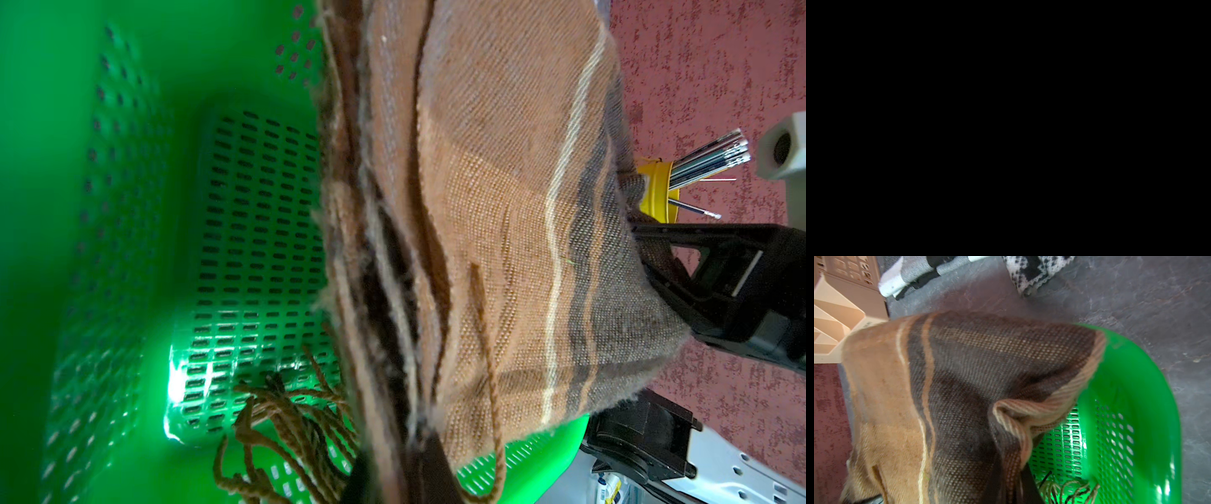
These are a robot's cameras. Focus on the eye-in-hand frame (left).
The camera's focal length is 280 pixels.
Pixel column 705, row 470 is farther from the camera than pixel column 292, row 114 by 0.109 m.
The distance from the camera to pixel column 648, row 204 is 0.406 m.
Measured from the camera, the scarf at column 503, row 217 is 0.121 m away.
The basket wall at column 107, row 217 appears at a camera distance of 0.094 m.
distance from pixel column 292, row 114 to the scarf at column 503, row 217 is roughly 0.139 m
Of pixel column 310, row 286 and pixel column 492, row 274, the shallower in depth is pixel column 492, row 274.
Taking depth into account, the basket wall at column 107, row 217 and pixel column 492, row 274 are 0.139 m apart.
Given pixel column 191, row 214 and pixel column 635, row 475, the farther one from the lens is pixel column 635, row 475.
